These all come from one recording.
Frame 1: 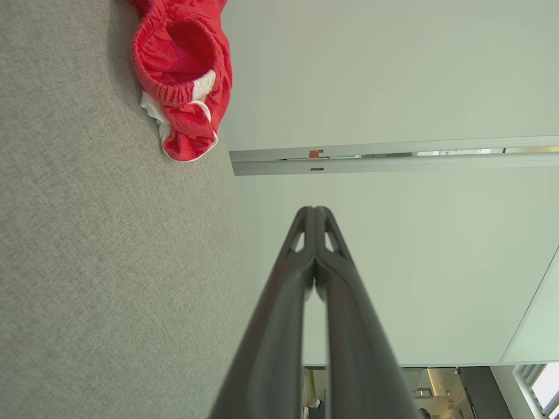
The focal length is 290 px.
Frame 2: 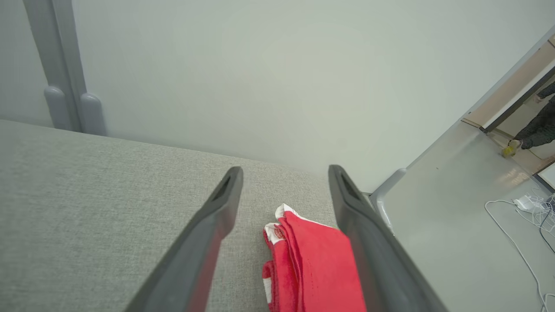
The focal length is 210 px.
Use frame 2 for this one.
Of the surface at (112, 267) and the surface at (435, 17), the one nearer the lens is the surface at (112, 267).
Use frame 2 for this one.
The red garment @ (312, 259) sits 191 mm from the camera.
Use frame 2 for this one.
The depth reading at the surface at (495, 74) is 568 mm.
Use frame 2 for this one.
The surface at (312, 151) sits 693 mm from the camera.
